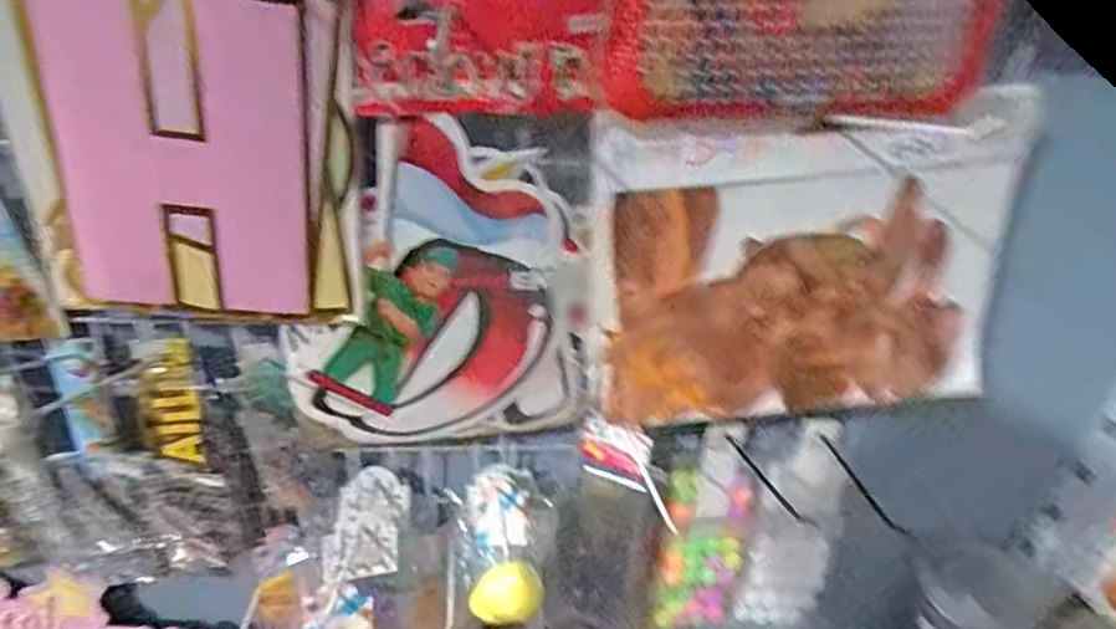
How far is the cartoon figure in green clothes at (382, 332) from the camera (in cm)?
43.1
